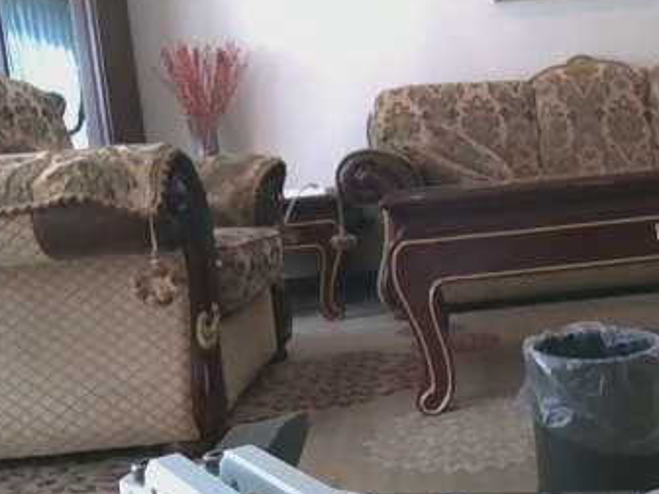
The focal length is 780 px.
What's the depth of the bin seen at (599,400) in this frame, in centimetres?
108.5
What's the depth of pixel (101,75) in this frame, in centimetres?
354.5
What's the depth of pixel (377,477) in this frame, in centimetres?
144.6
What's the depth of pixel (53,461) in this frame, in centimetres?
179.0
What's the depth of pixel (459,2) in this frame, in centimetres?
370.7
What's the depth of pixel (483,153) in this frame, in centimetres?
303.9
